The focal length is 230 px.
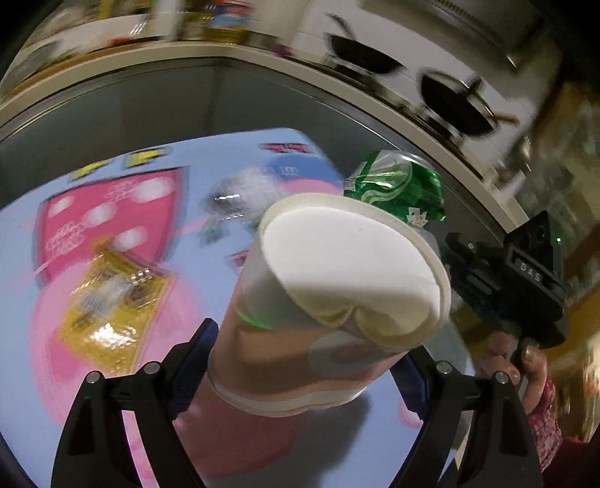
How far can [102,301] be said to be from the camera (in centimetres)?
13.7

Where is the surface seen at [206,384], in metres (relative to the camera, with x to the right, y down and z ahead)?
(-0.068, 0.095, 0.144)

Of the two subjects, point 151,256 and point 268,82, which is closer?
point 151,256

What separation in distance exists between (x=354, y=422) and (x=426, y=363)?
141 millimetres

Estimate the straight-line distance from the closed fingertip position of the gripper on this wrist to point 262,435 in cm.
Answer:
10.4

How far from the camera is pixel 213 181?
25.7 cm

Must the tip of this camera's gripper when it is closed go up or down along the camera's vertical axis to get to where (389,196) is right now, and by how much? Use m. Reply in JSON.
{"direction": "up", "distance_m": 0.083}

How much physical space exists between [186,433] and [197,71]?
85.2 cm

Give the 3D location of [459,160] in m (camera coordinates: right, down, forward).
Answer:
(0.447, -0.266, 0.475)

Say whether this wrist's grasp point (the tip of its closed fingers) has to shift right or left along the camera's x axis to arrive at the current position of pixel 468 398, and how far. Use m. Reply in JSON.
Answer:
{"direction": "right", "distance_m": 0.061}

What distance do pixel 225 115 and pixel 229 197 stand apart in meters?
0.677

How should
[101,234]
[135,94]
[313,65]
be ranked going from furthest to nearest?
[313,65]
[135,94]
[101,234]

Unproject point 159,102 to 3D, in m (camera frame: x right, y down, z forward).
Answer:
(-0.410, -0.464, 0.478)

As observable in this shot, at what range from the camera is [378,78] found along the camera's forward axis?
0.789 meters

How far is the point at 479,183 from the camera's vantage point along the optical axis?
1.489ft

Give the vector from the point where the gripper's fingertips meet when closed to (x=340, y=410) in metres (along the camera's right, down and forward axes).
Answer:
(0.039, 0.100, 0.037)

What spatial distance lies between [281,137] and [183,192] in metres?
0.213

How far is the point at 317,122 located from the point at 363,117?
5.43 inches

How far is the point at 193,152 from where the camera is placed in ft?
0.906

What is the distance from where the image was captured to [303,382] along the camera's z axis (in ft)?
0.238

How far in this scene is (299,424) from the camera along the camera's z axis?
0.150m

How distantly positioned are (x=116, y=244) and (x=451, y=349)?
42.1cm

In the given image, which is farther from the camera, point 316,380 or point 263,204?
point 263,204

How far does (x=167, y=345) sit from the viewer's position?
0.147 meters

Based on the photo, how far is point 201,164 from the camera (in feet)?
0.874

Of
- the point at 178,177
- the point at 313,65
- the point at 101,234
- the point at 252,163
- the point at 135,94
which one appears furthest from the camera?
the point at 313,65

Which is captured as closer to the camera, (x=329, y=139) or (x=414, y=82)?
(x=329, y=139)
